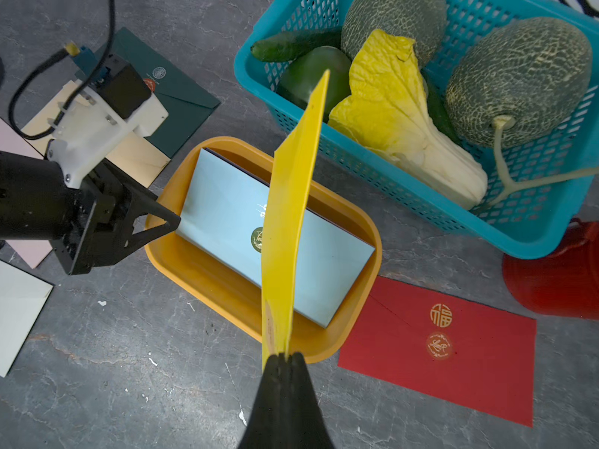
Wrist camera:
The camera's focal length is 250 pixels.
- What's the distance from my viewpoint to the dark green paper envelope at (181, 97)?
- 14.8 inches.
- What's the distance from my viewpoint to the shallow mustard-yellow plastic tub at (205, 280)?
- 11.2 inches.
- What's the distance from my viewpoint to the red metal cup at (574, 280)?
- 9.9 inches.
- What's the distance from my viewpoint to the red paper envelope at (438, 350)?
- 12.3 inches.
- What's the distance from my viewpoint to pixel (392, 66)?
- 10.3 inches.
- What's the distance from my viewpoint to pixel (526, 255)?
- 9.1 inches.
